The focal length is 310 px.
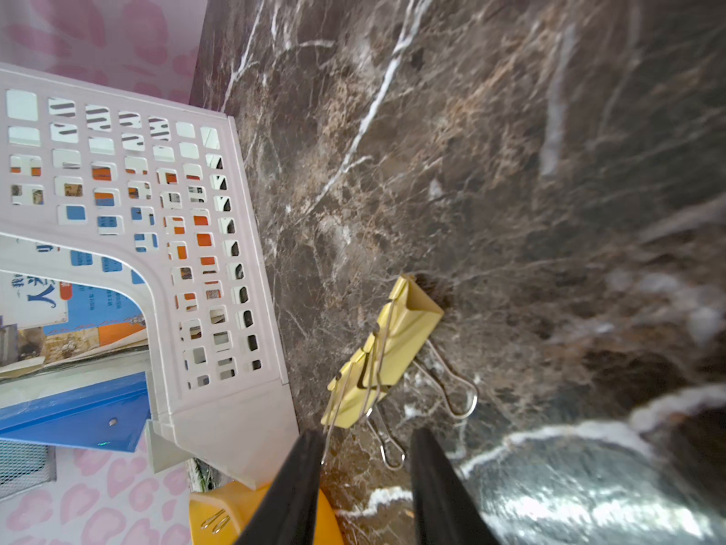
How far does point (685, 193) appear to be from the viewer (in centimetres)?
8.1

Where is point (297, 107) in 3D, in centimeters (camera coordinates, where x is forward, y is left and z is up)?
(22.1, 4.7, 11.1)

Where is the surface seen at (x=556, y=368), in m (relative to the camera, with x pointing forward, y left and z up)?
(0.107, -0.068, -0.031)

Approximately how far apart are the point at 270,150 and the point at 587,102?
0.740 ft

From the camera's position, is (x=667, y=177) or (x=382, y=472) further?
(x=382, y=472)

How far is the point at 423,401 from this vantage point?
15.4cm

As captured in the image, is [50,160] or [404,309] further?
[50,160]

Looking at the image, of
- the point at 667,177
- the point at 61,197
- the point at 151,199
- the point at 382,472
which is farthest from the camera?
the point at 151,199

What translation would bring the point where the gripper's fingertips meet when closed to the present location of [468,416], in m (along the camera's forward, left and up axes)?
(0.041, -0.047, -0.008)

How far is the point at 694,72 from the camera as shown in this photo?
7.8 cm

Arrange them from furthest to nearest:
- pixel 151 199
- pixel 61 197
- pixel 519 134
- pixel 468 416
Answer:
pixel 151 199 > pixel 61 197 > pixel 468 416 > pixel 519 134

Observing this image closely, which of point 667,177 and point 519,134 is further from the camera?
point 519,134

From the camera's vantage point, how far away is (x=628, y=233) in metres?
0.090

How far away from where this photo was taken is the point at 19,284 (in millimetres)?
269

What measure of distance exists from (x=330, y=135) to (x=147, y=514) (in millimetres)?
912

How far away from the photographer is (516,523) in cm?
12.3

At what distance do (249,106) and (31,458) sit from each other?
2.402 feet

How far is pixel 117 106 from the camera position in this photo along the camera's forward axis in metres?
0.251

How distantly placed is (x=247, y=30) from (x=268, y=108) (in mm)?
83

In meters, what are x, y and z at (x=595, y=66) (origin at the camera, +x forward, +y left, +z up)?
(0.093, -0.070, 0.058)

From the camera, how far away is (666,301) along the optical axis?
0.085 metres

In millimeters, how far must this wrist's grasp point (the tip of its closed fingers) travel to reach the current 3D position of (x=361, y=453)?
116

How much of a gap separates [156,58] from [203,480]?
63.0 centimetres

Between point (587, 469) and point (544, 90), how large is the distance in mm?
120

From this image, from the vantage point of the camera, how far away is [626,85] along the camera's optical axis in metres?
0.088

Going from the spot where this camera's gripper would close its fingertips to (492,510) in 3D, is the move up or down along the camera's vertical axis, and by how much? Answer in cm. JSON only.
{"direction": "down", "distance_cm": 4.4}

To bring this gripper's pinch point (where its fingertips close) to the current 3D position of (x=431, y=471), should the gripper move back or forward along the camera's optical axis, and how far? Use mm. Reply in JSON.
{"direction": "back", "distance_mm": 20}
